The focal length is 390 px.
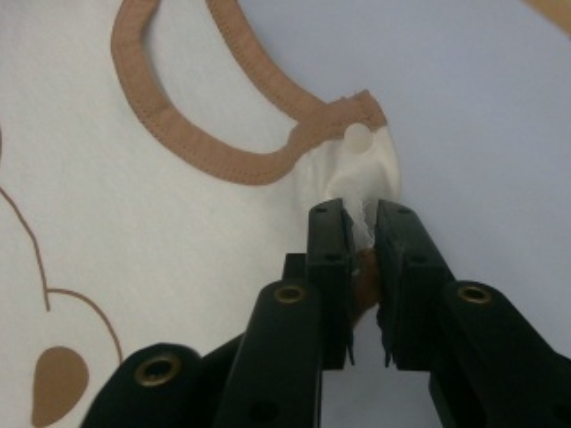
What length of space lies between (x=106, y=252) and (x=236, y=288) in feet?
0.175

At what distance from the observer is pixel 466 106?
8.30 inches

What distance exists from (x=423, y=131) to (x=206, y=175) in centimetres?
11.8

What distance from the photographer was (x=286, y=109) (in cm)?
16.1

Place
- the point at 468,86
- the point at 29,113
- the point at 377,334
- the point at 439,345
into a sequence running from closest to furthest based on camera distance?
1. the point at 439,345
2. the point at 377,334
3. the point at 29,113
4. the point at 468,86

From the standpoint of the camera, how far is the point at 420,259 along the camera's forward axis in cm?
7.4

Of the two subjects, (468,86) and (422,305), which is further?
(468,86)

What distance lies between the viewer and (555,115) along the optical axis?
0.207 metres

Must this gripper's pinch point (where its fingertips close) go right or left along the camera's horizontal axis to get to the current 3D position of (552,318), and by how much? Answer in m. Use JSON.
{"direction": "right", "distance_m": 0.094}

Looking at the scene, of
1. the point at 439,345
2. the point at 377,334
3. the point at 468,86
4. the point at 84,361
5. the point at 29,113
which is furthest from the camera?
the point at 468,86

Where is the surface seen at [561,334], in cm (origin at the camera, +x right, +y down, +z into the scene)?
(11.5, 5.0, 15.1)

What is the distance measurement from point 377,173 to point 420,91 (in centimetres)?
14.0

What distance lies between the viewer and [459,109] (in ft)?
0.687

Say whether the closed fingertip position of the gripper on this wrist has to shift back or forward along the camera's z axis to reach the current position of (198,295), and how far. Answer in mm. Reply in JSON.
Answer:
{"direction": "forward", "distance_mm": 30}

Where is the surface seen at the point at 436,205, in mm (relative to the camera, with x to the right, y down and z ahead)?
(73, -4, 181)

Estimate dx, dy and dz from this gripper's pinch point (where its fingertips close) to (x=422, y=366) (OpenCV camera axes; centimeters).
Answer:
(0.8, 2.4, -3.6)

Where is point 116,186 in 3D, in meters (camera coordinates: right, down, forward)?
(-0.070, -0.012, 0.168)

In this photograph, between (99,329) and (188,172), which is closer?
(99,329)

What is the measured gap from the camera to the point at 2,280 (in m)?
0.148

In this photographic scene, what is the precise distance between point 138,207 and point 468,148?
0.162 meters

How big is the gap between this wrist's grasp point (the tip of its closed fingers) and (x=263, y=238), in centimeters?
4.1

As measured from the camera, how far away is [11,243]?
159 mm

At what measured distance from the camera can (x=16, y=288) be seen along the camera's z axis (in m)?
0.146

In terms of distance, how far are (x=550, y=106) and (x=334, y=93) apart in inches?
4.94

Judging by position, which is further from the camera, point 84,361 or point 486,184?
point 486,184

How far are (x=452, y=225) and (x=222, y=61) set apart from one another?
127 millimetres

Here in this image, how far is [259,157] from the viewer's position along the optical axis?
0.155 meters
